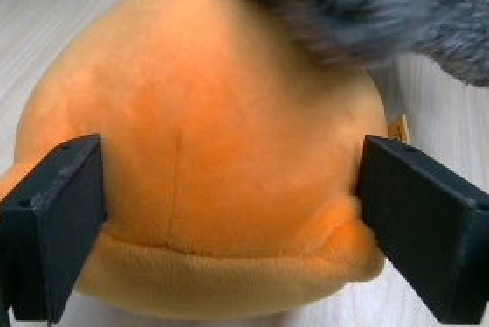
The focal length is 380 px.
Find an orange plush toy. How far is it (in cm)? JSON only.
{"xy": [194, 151], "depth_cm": 8.4}
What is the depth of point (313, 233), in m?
0.087
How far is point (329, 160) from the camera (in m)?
0.090
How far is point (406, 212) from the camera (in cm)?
7.9
